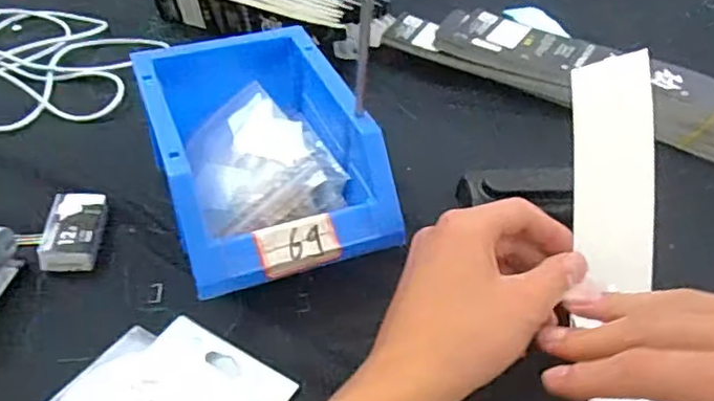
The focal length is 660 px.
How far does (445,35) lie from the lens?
0.561 meters

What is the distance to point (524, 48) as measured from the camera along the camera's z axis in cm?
53.8

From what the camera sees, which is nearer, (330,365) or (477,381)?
(477,381)

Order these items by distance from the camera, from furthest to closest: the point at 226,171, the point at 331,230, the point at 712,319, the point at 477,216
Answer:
1. the point at 226,171
2. the point at 331,230
3. the point at 477,216
4. the point at 712,319

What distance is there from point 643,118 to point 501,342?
0.156 m

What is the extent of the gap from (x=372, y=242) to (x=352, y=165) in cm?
5.4

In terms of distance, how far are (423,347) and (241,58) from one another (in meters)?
0.256

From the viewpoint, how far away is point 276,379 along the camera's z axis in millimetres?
346

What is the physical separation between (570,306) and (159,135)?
0.237 m

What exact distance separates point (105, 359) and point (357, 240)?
0.483 ft

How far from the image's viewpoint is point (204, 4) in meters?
0.598

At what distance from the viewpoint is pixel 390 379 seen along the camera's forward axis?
0.281m

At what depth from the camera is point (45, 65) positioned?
0.551m

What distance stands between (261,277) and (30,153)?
24.4cm

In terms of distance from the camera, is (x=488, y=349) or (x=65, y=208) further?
(x=65, y=208)

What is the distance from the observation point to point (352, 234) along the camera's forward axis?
379 millimetres

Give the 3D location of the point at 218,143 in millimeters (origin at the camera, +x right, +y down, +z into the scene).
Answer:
(-90, -37, 428)

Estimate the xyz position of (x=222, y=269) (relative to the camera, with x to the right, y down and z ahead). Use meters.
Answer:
(-0.073, 0.038, 0.356)

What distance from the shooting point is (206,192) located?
399 millimetres

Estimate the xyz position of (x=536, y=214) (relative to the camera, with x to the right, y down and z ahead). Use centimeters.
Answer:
(9.8, 0.7, 36.2)

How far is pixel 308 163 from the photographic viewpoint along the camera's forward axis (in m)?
0.393

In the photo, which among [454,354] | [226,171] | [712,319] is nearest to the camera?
[712,319]

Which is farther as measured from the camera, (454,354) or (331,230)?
(331,230)
